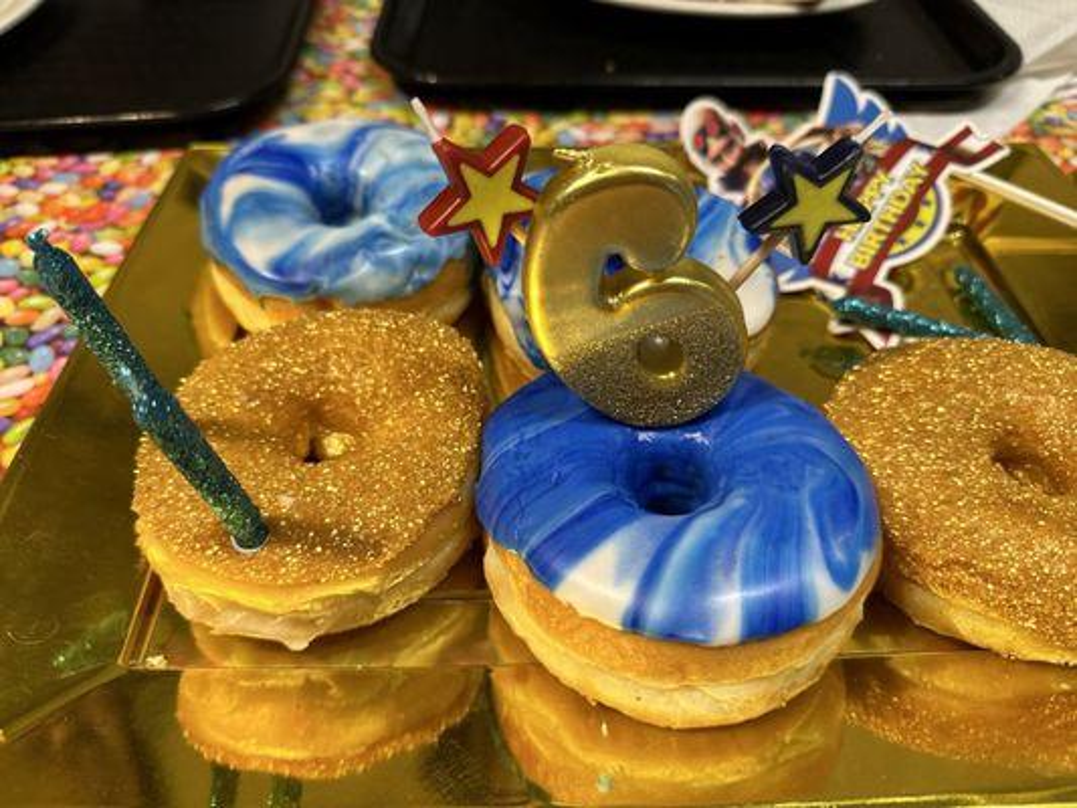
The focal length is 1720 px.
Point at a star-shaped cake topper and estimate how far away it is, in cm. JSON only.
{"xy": [481, 190], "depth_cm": 37.9}
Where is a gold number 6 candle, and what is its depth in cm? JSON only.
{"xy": [633, 306], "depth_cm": 38.7}
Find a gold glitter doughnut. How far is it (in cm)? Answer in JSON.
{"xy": [324, 475], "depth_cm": 41.1}
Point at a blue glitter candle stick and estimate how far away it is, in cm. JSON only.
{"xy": [148, 396], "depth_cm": 36.1}
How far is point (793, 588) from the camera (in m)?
0.367
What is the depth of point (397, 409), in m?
0.432
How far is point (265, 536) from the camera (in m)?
0.397
